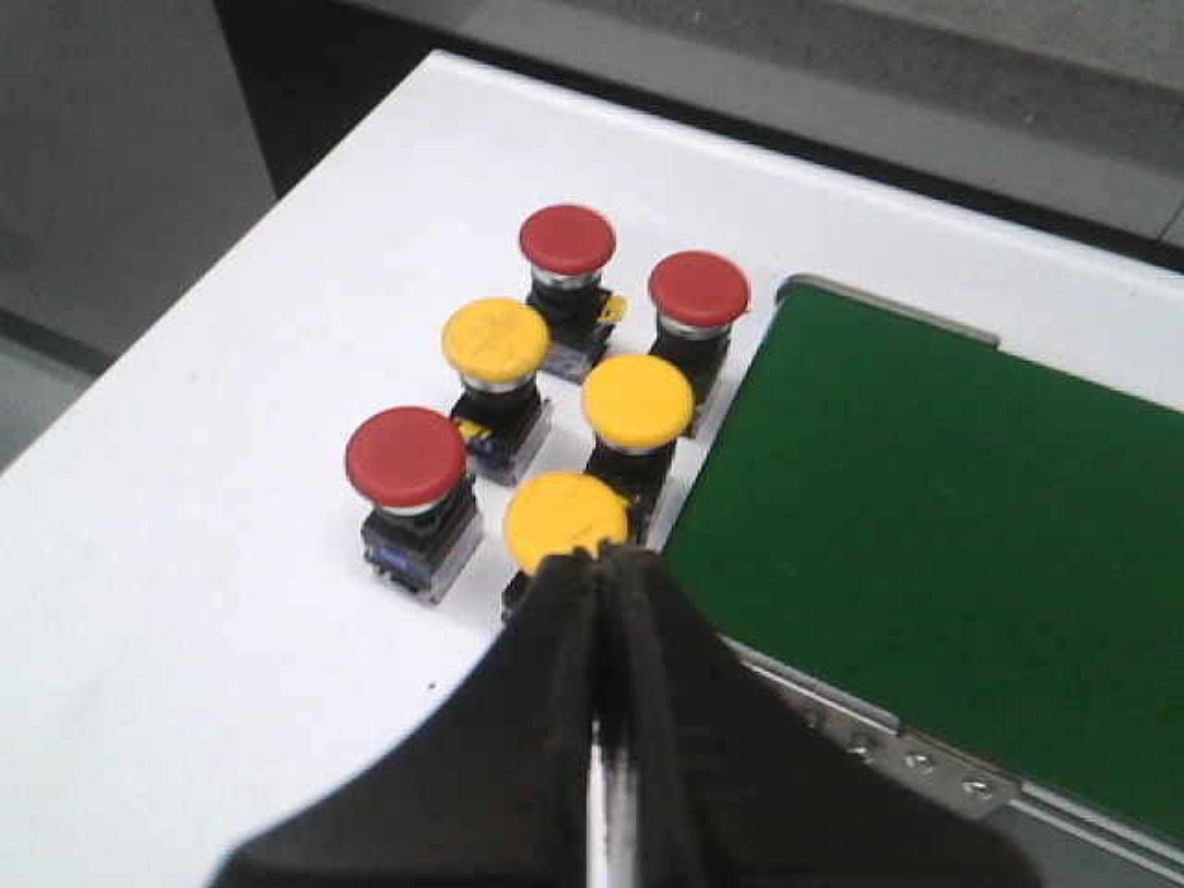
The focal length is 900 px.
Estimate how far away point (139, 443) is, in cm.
37.5
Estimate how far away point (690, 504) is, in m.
0.292
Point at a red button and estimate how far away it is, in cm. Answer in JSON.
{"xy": [404, 454], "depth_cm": 28.9}
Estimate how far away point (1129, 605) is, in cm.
27.5
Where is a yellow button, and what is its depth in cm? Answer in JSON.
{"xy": [561, 513], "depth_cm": 27.7}
